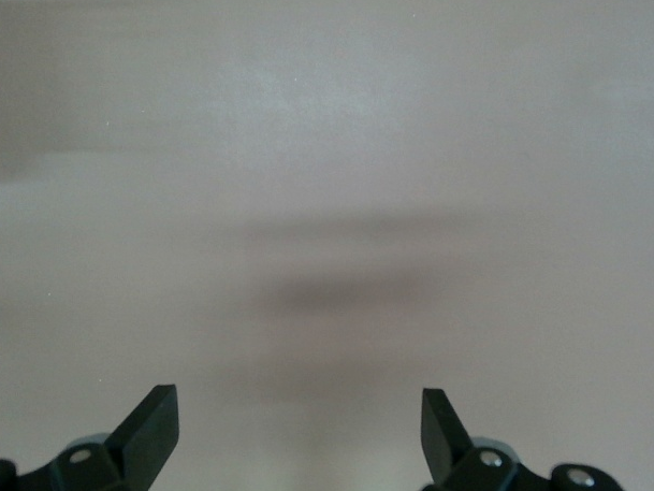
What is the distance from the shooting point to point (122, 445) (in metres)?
0.114

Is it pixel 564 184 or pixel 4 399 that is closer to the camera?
pixel 564 184

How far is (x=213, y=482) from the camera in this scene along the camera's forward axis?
62.6cm

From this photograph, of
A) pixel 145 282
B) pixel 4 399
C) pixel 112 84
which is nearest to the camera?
pixel 112 84

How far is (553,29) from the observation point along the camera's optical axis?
0.494m

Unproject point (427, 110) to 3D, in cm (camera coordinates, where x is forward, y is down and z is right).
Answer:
(51.3, -16.8, 12.6)

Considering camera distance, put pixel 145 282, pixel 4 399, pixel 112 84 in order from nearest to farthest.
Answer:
pixel 112 84 → pixel 145 282 → pixel 4 399

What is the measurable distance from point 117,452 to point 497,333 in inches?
21.79

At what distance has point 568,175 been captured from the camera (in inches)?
20.89

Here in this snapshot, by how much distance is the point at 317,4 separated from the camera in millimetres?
487

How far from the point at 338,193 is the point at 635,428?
56.4 centimetres

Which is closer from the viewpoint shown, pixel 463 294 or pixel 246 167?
pixel 246 167

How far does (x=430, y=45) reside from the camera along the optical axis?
0.497m

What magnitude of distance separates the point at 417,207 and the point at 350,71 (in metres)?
0.189

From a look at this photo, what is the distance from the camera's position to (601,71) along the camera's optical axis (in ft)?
1.652

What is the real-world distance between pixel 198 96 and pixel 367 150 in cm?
22.0

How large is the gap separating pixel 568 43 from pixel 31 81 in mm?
655

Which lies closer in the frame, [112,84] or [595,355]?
[112,84]

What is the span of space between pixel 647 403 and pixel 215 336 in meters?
0.635

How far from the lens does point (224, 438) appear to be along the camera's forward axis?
610 mm

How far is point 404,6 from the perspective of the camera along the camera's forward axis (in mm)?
488

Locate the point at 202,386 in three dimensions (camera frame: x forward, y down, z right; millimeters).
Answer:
(592, 201, -177)

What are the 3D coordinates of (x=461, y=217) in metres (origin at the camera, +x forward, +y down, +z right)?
(0.542, -0.037, 0.176)
